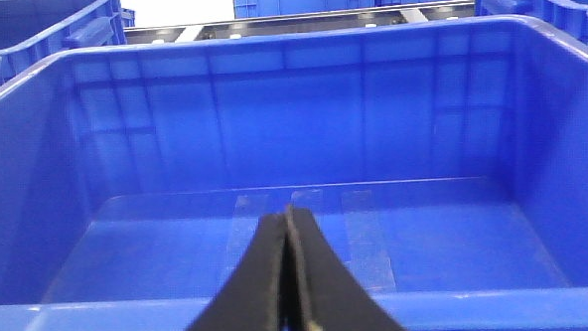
Counting only the direction the gripper points, the box @ x=280, y=57 is ahead of the jaw tips by 333 millimetres.
The left/right gap between the gripper fingers and the box @ x=280, y=57 measures 2 millimetres to the left.
